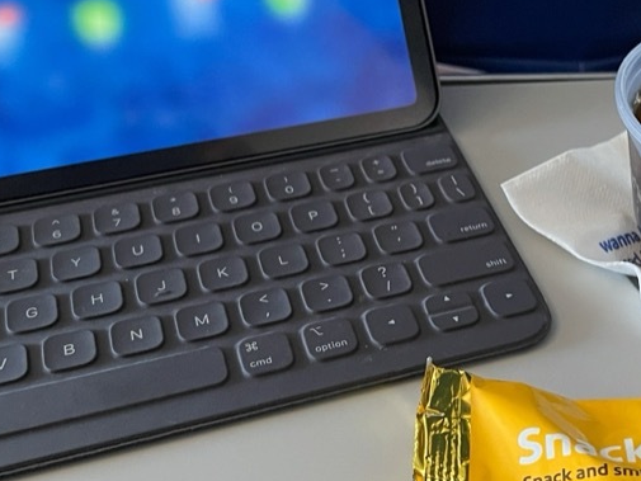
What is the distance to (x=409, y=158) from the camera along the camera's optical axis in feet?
1.85

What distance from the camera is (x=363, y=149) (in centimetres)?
57

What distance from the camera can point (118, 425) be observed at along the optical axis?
45 cm

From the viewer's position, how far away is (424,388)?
438 millimetres

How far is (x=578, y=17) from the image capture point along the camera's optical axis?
0.68 m

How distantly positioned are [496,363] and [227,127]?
178 mm

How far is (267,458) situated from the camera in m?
0.45

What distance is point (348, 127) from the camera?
57 centimetres

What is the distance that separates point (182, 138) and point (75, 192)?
54 mm

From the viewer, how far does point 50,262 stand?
1.69 feet

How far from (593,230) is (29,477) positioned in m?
0.26

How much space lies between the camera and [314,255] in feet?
1.69

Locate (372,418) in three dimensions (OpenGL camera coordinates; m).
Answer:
(0.02, -0.07, -0.46)

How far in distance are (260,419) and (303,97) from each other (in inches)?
6.9

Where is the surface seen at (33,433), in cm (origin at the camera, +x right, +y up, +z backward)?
(-11, -7, -45)

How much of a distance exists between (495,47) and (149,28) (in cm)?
24

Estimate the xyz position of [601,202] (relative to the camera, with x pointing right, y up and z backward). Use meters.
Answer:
(0.13, 0.02, -0.54)

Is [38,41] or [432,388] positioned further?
[38,41]

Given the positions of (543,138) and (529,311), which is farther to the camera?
(543,138)

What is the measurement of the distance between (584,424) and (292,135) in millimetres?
217

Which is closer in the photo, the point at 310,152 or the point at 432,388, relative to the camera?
the point at 432,388
